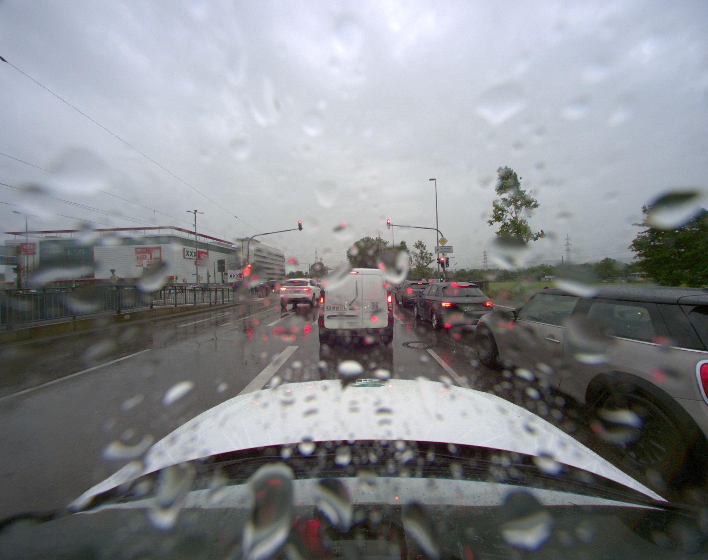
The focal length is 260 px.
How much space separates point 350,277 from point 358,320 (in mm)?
964

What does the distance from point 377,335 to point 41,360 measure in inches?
340

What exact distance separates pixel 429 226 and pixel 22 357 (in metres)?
22.9

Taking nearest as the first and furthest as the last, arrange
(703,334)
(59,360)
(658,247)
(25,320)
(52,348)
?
(703,334), (52,348), (25,320), (59,360), (658,247)

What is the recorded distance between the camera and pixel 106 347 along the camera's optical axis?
8705 millimetres

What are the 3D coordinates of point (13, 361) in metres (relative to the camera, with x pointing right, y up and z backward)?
(-8.16, -1.93, -6.26)

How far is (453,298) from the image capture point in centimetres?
741

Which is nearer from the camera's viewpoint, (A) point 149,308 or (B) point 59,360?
(B) point 59,360

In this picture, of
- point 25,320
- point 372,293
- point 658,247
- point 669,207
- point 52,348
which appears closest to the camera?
point 372,293

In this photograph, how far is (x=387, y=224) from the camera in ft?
75.4

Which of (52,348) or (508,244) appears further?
(508,244)

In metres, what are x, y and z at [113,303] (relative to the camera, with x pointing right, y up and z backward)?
(-8.46, -0.83, -9.13)

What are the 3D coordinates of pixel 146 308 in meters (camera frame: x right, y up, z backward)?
(-8.62, -1.21, -10.74)

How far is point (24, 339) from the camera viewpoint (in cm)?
657

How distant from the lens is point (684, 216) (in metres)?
29.9

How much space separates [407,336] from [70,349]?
9300mm

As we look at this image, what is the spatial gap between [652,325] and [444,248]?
71.1 ft

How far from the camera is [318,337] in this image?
5.80 metres

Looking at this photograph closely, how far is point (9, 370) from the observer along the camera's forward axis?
6.18 m

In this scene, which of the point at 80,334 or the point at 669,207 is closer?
the point at 80,334

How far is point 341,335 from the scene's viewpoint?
228 inches

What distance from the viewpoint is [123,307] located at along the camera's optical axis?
31.0ft

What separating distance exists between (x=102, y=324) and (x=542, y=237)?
66.3 ft
